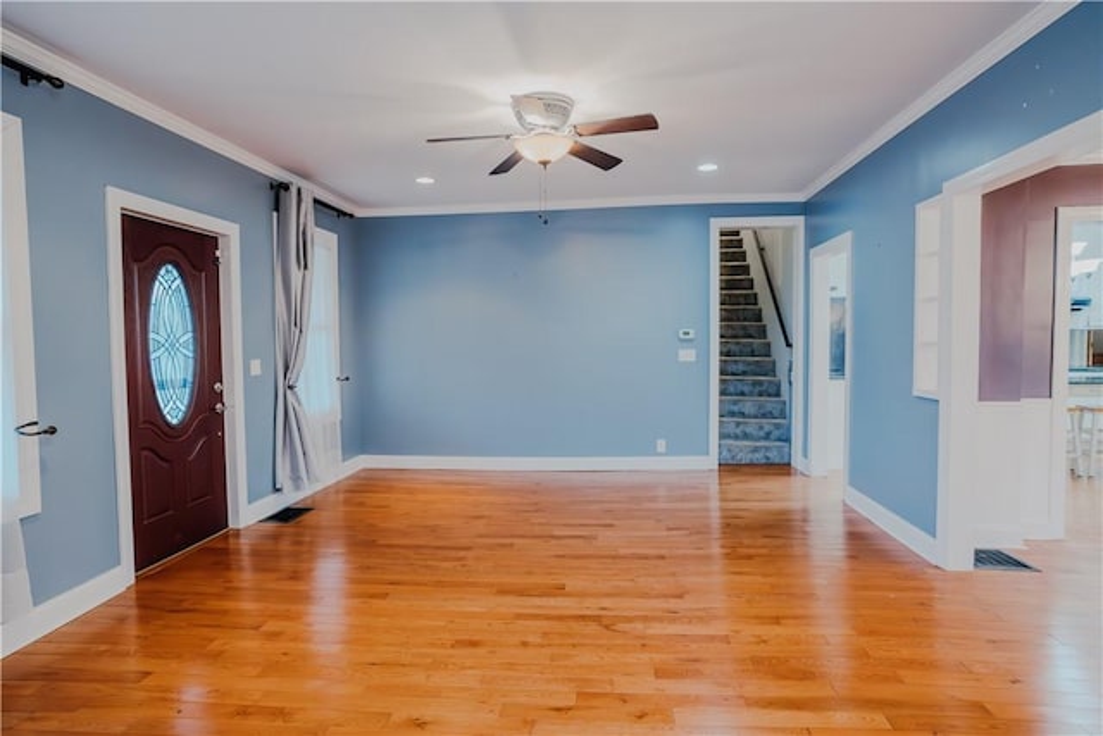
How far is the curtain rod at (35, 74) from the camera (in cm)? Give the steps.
Edges: (0, 58), (65, 87)
Physical size ≈ 32.9 cm
Size in the image = √((65 - 0)² + (87 - 58)²) = 71 px
Focal length ≈ 580 px
Depth = focal length × physical size / size in the image = 580 × 32.9 / 71 = 268.8 cm
